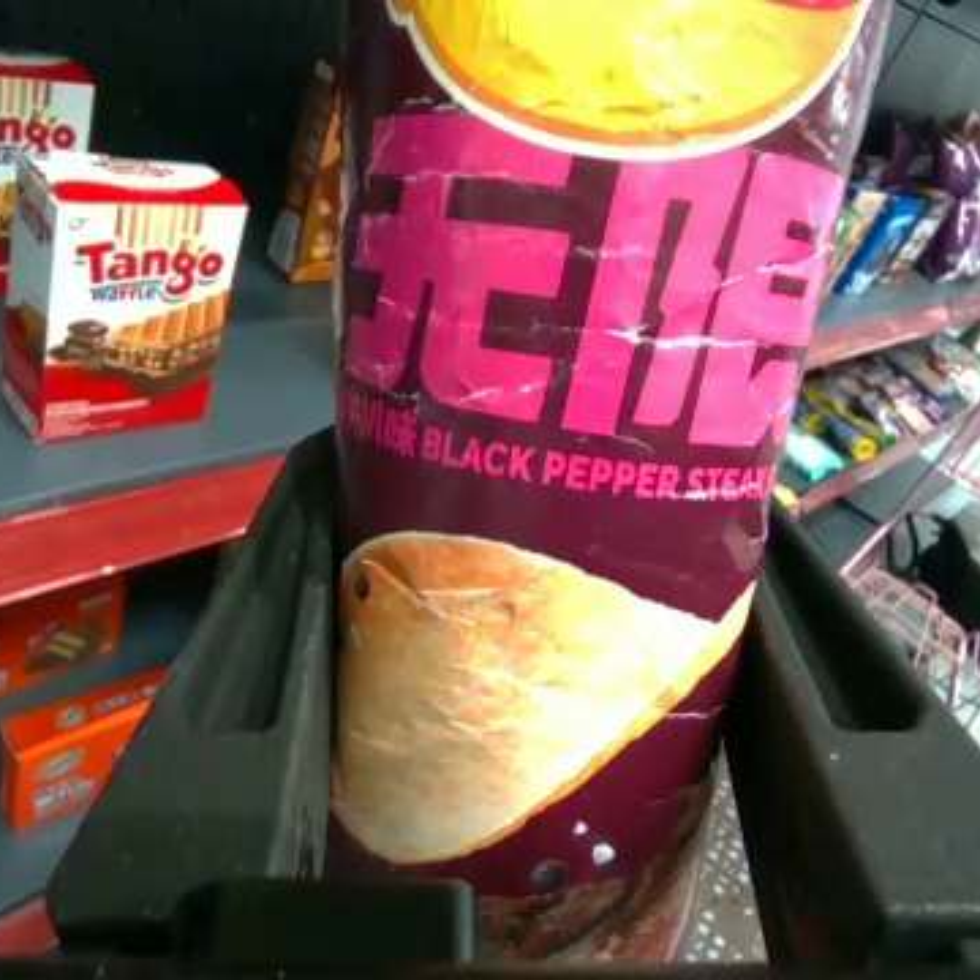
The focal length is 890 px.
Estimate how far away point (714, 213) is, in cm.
7.5
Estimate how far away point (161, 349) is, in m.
0.47
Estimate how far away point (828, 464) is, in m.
1.65
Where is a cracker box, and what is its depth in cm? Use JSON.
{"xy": [129, 221], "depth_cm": 41.2}
